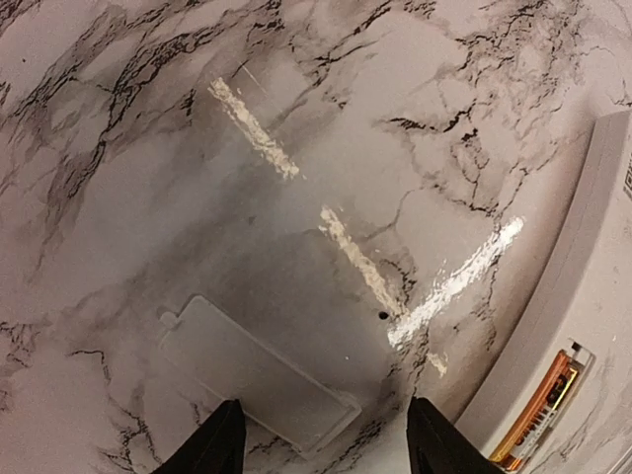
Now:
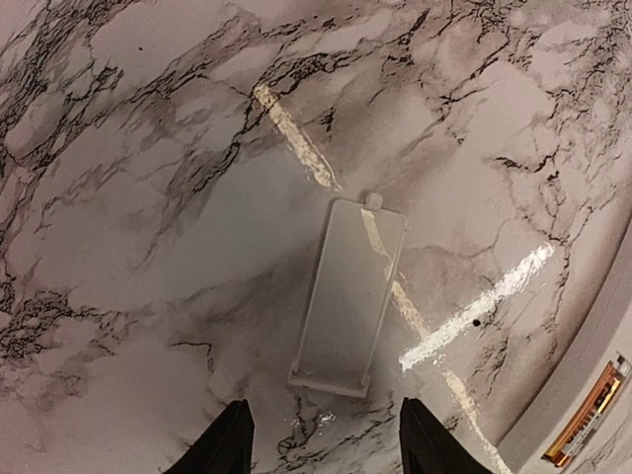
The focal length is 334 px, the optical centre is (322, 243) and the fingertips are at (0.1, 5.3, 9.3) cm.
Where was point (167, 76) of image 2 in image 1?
[44, 84]
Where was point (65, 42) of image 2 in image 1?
out of view
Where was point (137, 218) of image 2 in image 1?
[27, 230]
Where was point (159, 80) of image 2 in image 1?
[38, 89]
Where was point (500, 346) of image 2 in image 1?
[419, 340]
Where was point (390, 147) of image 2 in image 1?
[256, 123]
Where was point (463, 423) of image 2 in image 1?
[387, 427]
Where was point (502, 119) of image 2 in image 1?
[396, 75]
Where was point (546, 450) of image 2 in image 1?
[490, 454]
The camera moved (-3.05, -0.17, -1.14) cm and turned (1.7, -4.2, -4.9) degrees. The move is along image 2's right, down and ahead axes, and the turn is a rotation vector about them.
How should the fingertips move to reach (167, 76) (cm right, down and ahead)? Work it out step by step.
Match in image 1: (44, 84)
Lens distortion: too large to triangulate
Estimated depth ~ 9.8 cm
Right of the camera ~ -5.4 cm
Down from the camera ~ -5.8 cm
From the fingertips = (right, down, depth) - fingertips = (-5.4, -5.8, 9.8) - (0.1, 5.3, 9.3) = (-5.5, -11.1, 0.5) cm
Would closing now pinch that exact spot? no
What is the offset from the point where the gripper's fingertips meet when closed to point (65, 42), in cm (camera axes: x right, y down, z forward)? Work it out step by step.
Match in image 1: out of view, so can't triangulate
Estimated depth ~ 9.5 cm
Right of the camera ~ -10.9 cm
Down from the camera ~ -8.5 cm
From the fingertips = (right, down, depth) - fingertips = (-10.9, -8.5, 9.5) - (0.1, 5.3, 9.3) = (-11.0, -13.8, 0.2) cm
Would closing now pinch that exact spot? no
